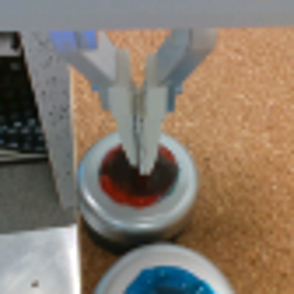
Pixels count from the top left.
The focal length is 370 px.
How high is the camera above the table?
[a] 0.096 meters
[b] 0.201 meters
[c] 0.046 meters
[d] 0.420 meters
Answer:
b
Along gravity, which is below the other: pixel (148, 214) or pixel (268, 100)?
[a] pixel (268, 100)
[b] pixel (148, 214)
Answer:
a
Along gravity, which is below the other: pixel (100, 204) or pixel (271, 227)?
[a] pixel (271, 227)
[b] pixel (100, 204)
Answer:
a
